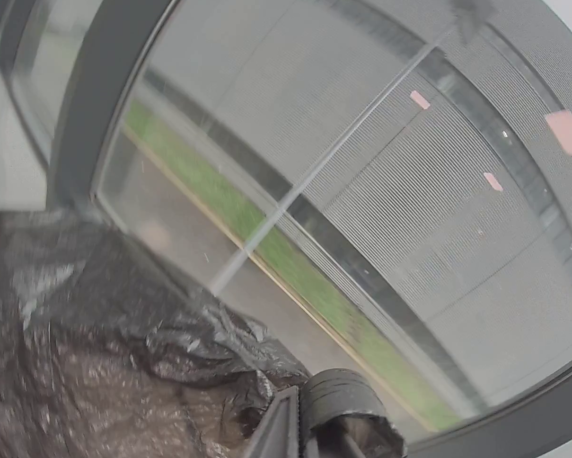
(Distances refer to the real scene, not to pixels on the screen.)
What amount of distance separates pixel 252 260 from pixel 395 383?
0.554m

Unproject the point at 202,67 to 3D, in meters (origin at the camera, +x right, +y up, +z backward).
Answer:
(-0.193, 0.380, -0.514)

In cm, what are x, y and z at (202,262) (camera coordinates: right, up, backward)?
(-22.4, -8.6, -64.2)

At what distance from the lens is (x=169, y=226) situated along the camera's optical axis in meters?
0.659

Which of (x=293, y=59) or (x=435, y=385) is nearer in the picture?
(x=293, y=59)

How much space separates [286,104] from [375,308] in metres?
0.527

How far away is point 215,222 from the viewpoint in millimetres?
667

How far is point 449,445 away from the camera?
18.47 inches

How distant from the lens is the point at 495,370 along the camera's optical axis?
44.6 centimetres

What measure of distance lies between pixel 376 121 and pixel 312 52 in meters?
0.195

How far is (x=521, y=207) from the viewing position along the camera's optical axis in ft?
1.290

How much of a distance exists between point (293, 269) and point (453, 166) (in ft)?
1.491

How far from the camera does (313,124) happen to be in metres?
0.501

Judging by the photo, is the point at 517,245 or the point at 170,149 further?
the point at 170,149

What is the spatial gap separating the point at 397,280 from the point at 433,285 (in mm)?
86

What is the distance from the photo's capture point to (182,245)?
2.146ft

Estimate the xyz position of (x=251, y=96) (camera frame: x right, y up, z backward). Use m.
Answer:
(-0.074, 0.288, -0.509)

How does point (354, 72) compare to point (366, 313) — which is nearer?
point (354, 72)

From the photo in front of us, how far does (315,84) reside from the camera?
472 mm

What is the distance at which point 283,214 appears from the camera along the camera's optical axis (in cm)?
63.6

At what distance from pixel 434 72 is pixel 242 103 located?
0.412 meters
